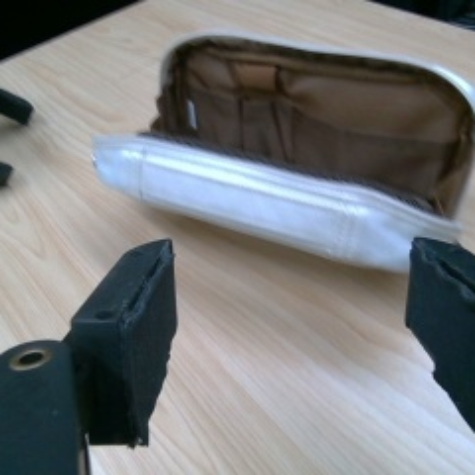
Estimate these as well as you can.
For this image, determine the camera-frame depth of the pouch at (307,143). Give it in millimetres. 297
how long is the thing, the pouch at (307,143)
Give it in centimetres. 21.3
